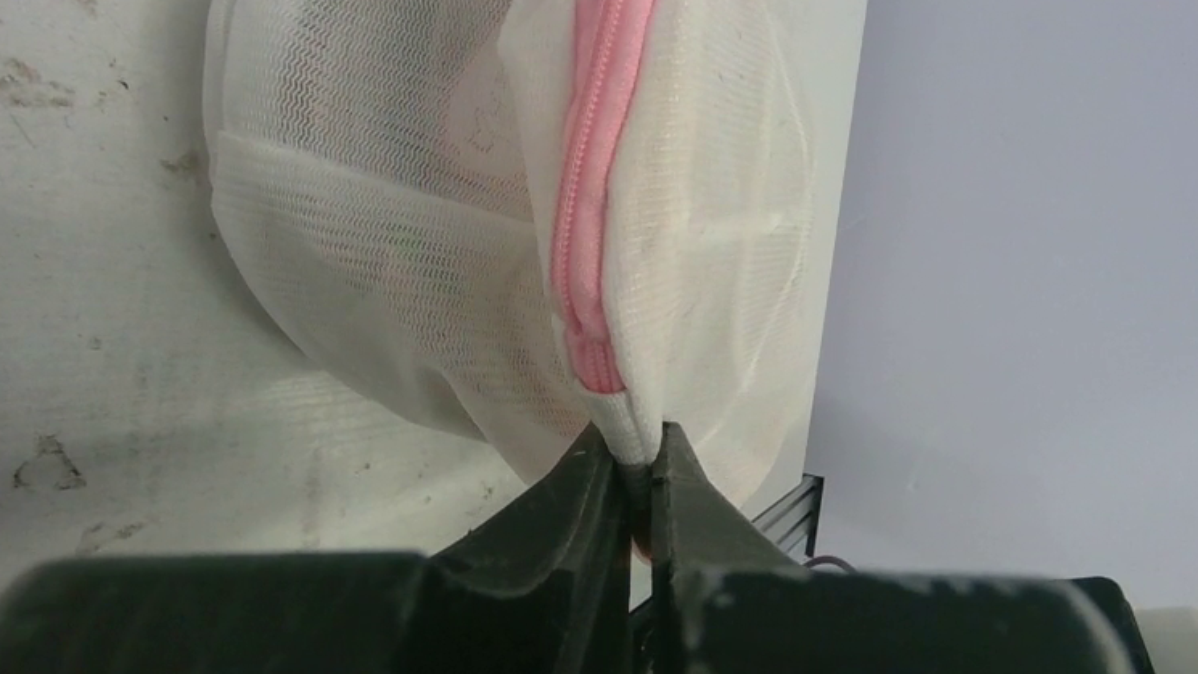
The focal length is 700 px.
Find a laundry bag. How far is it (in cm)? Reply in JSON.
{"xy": [475, 288], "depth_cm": 15.0}
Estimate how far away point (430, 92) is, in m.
0.151
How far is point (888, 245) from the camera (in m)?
0.712
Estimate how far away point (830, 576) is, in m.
0.032
